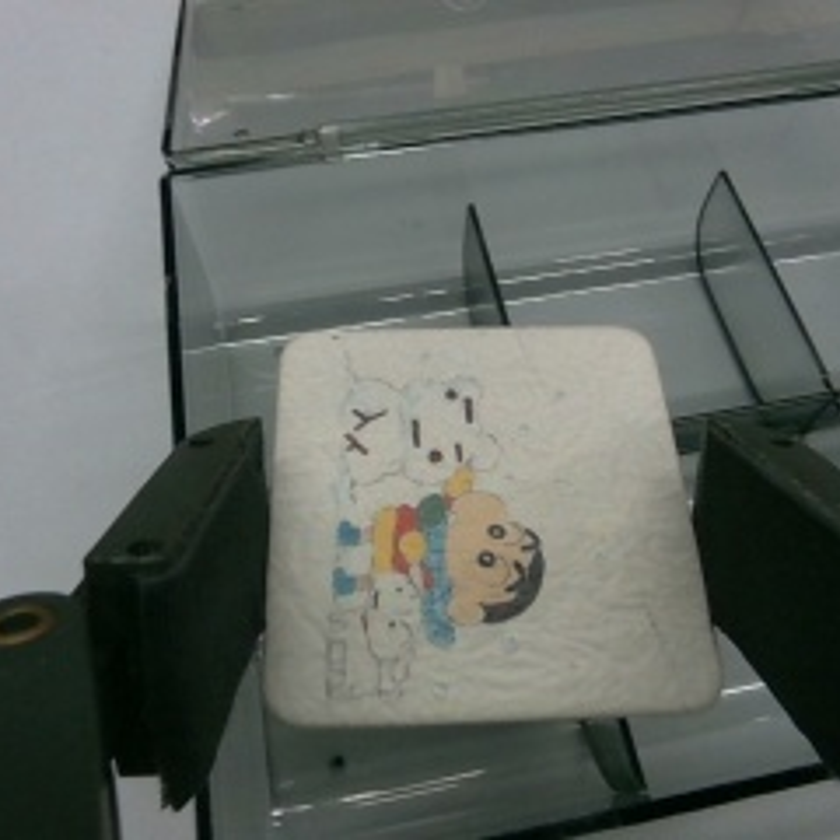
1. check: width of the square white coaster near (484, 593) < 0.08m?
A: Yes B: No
A
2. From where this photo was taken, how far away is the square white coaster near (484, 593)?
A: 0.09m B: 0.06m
A
